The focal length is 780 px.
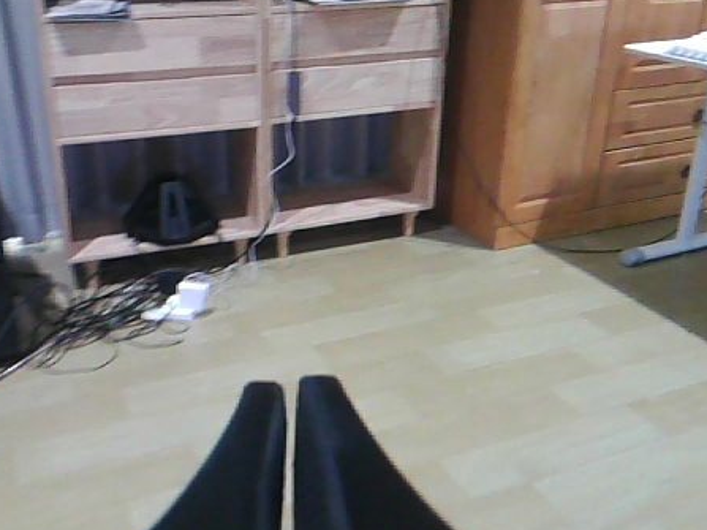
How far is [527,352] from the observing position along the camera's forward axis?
6.445 ft

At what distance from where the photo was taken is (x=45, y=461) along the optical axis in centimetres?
151.5

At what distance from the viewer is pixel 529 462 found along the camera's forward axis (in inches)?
62.21

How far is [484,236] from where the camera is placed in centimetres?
255.7

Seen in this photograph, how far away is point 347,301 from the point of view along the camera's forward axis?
2.175m

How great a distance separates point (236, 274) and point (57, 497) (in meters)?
0.982

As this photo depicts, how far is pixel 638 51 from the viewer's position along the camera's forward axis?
2215 mm

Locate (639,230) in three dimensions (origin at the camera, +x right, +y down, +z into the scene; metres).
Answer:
(0.950, -0.118, 2.717)

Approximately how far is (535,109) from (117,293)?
52.28 inches

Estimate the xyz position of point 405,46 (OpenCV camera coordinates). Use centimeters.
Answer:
(15.1, -63.3, 227.6)

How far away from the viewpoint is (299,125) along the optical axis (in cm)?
262.7

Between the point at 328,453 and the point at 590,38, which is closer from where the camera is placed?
the point at 328,453

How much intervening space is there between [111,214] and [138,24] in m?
0.674

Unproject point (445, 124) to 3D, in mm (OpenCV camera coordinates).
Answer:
(302, -466, 2614)

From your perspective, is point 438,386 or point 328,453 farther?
point 438,386

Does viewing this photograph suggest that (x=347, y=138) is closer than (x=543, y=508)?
No

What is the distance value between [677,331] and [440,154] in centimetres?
95.9

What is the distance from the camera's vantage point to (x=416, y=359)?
1.905m

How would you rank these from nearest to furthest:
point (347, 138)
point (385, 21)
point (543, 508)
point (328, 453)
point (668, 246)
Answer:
point (328, 453) → point (543, 508) → point (385, 21) → point (668, 246) → point (347, 138)

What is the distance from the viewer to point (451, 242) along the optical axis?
2.565 m

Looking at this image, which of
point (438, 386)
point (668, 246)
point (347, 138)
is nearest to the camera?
point (438, 386)

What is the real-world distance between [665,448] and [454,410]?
41.2 centimetres

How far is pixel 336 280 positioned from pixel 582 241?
2.821 feet
